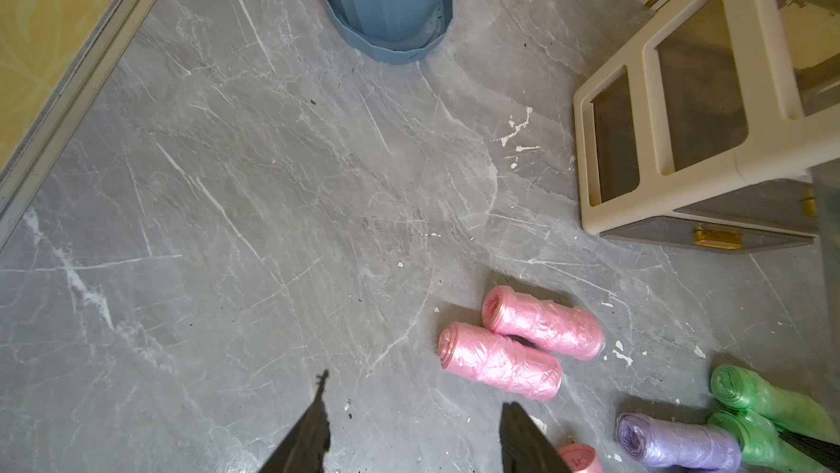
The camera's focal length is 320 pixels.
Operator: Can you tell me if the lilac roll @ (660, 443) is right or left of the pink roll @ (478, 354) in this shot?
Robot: right
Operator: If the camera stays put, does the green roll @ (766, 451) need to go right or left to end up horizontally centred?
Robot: left
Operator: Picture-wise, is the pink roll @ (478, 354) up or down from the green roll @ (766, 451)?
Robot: up
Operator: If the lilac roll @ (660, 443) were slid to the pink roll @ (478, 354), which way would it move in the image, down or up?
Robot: up
